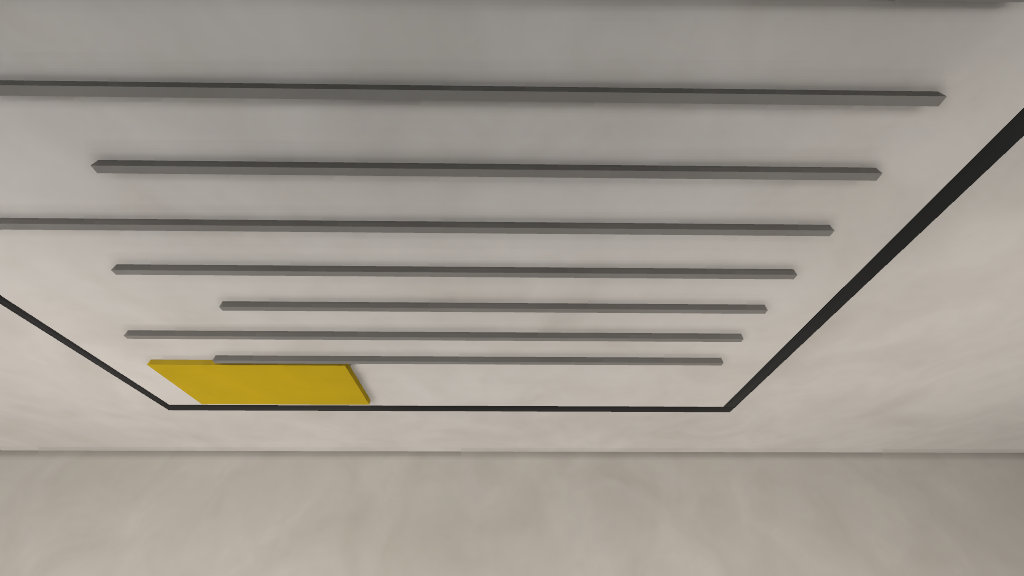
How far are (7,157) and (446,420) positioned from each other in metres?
1.612

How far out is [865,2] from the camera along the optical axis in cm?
53.5

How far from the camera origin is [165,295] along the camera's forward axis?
1.010 m

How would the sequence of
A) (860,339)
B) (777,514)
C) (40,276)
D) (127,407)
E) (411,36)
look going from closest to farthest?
(411,36), (40,276), (860,339), (127,407), (777,514)

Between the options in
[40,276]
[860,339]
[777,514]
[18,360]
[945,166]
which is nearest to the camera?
[945,166]

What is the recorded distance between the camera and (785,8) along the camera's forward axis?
0.540 metres

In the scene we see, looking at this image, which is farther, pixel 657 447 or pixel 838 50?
pixel 657 447

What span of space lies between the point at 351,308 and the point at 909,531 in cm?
297.1

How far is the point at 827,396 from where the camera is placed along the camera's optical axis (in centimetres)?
169.2

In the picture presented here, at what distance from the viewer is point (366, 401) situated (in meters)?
1.450

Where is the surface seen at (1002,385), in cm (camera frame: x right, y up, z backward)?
(210.5, -41.8, -161.6)

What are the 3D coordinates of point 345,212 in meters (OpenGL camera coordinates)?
(-0.357, 0.162, -0.807)

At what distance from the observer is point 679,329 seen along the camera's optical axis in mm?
1131

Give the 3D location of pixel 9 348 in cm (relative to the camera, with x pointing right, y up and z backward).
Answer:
(-185.0, -22.3, -138.6)

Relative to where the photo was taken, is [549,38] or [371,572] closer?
[549,38]

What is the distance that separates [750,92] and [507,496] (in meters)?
2.108

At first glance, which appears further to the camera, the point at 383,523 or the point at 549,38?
the point at 383,523

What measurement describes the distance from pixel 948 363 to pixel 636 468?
1425 millimetres

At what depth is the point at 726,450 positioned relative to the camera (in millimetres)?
2221

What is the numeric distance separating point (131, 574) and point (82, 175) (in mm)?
2186

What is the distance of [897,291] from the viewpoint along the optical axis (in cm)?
115.5

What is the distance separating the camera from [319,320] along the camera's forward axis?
1.095 m

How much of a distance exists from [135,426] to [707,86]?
281.5 centimetres
